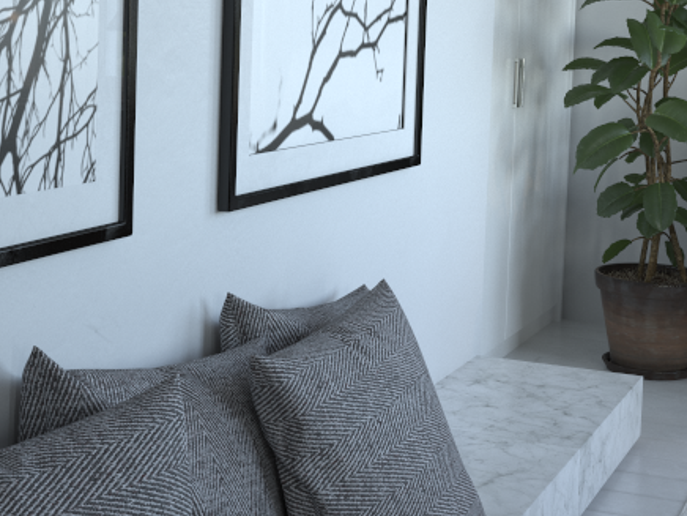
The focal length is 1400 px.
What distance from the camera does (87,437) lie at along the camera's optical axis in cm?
147

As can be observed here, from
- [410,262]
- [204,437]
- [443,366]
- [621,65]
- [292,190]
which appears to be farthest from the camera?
[621,65]

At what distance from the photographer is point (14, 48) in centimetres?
152

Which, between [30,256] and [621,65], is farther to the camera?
[621,65]

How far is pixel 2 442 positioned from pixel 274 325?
0.51 metres

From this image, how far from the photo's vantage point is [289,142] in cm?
217

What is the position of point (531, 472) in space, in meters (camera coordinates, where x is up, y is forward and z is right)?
(-0.37, 2.43, 0.32)

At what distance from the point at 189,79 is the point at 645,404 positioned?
1.91 metres

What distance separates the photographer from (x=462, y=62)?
2.96m

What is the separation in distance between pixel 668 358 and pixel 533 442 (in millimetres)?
1184

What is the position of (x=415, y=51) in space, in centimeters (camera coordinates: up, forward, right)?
(39, 264, 14)

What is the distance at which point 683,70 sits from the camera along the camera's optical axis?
4124 mm

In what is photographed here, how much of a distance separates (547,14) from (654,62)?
63 centimetres

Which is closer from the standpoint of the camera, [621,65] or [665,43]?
[665,43]

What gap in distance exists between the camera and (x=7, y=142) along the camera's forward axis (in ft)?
5.00

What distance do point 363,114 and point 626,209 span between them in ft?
4.95

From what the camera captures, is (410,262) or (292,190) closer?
(292,190)

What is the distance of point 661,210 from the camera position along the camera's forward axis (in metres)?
3.50

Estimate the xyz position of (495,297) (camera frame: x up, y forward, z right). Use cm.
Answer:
(-10, 371, 40)

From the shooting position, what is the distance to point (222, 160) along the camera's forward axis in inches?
78.5

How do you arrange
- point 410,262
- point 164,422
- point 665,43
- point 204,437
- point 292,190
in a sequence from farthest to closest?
point 665,43 > point 410,262 > point 292,190 > point 204,437 > point 164,422

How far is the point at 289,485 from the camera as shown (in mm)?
1796

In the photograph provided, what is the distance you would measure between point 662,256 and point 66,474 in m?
3.08
